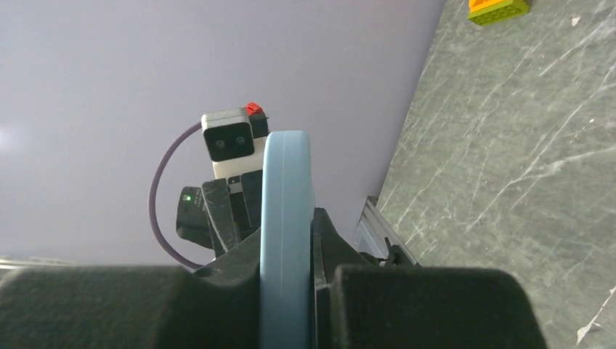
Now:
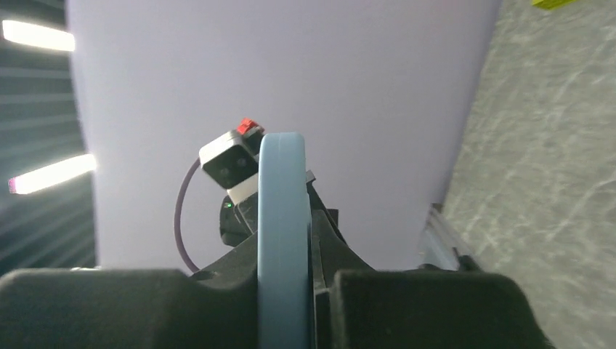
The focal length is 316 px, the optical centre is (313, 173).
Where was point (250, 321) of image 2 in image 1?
on the gripper
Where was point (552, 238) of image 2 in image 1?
[470, 229]
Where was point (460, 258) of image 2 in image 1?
[391, 247]
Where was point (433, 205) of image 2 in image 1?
[369, 198]
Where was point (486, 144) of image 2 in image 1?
[420, 142]
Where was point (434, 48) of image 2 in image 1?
[380, 47]
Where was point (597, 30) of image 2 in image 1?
[517, 48]
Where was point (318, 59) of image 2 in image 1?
[267, 44]
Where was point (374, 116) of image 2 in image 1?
[319, 107]
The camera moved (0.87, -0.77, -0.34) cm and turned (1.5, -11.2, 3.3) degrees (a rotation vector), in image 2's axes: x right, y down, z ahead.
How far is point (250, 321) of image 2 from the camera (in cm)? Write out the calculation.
Match in image 1: it moves with the camera, so can't triangulate
Depth by eye ≈ 6.4 cm
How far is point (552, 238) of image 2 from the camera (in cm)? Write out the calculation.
Match in image 1: (470, 229)
Lens distortion: small
Corrected for the turn = (470, 229) rotated by (-1.5, 11.2, -3.3) degrees = (561, 233)
Shift in x = 561 − 552 = 9 px, too small to triangulate
Depth by eye ≈ 43.9 cm
